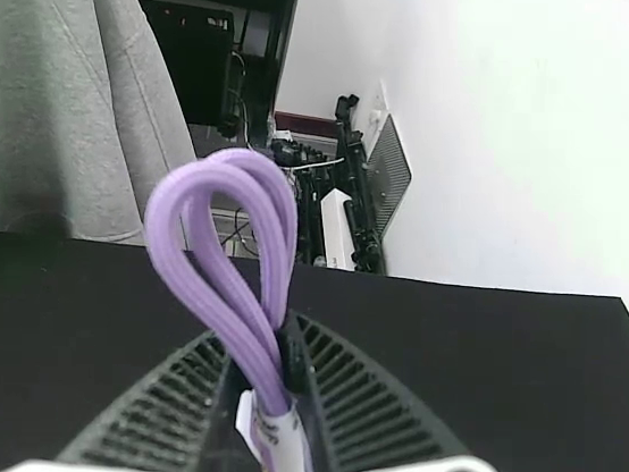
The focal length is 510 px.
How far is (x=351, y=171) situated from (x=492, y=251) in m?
0.703

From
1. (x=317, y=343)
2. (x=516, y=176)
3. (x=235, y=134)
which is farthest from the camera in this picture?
(x=235, y=134)

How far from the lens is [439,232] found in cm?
108.6

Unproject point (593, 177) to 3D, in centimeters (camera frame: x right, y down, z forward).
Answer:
(36.8, -7.7, 68.9)

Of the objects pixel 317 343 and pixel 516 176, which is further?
pixel 516 176

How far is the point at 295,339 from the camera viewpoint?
122mm

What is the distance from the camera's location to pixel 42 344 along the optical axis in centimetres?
40.7

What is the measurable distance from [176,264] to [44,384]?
0.348 meters

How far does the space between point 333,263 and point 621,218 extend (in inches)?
30.16

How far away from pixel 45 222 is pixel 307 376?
1.727ft

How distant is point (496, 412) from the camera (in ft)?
1.489

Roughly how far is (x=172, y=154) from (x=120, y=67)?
0.408 feet

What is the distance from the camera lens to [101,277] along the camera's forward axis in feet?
1.507

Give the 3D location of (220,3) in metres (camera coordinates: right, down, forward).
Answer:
(-0.314, -0.779, 1.721)

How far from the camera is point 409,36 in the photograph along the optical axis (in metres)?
1.342

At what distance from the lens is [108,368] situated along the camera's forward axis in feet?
1.330

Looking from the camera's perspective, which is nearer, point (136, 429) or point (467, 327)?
point (136, 429)

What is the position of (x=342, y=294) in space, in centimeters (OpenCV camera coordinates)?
(2.7, 5.8, 50.5)

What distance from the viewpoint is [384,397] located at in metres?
0.103

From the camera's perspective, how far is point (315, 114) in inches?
76.09

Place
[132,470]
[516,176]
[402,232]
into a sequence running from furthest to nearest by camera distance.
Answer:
[402,232]
[516,176]
[132,470]

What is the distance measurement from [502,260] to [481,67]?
0.383 metres
